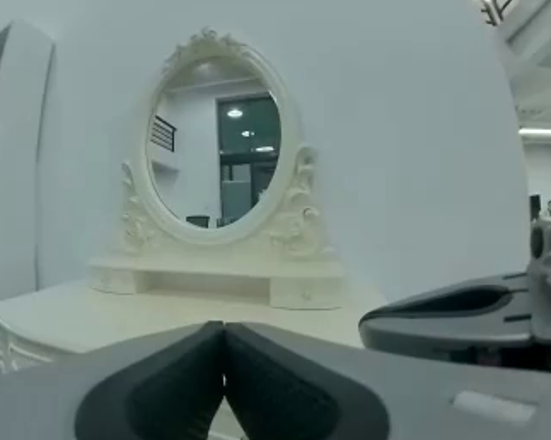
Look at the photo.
How far off is the point at (127, 251) from the point at (45, 116)? Give it in centimetres.
Answer:
around 79.4 centimeters
Estimate the true distance between the point at (371, 106) and the point at (306, 179). Give it in centimetres.
Answer:
around 30.2 centimeters
Which object has the greater depth, the point at (191, 43) or the point at (45, 116)?
Answer:
the point at (45, 116)
distance from the point at (169, 222) to the point at (282, 225)? Give it in centimetres.
Answer:
around 34.6 centimeters
If I'm looking through this camera, how far away is the point at (306, 179)? Give it in centimetres.
Answer:
around 71.9 centimeters
the camera and the point at (371, 106) more than 38 centimeters apart?
Answer:
yes
I'm checking: the point at (127, 251) further than 30 centimeters from the camera?
Answer:
yes
